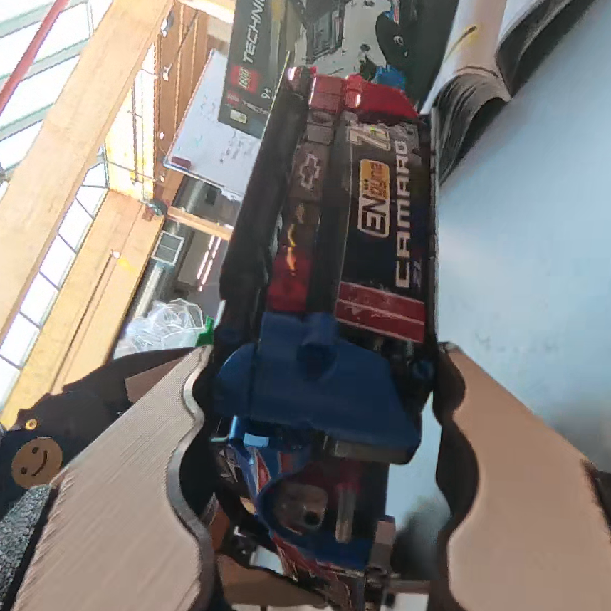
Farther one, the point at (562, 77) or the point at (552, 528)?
the point at (562, 77)

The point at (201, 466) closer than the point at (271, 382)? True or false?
true

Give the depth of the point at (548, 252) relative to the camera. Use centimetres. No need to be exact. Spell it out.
thirty centimetres

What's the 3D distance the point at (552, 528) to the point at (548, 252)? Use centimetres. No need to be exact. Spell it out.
twenty-four centimetres

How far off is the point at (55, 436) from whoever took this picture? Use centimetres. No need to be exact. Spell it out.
twenty-eight centimetres

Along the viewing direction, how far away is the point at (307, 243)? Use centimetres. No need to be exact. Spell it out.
fourteen centimetres

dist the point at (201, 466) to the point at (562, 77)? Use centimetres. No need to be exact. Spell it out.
thirty-six centimetres

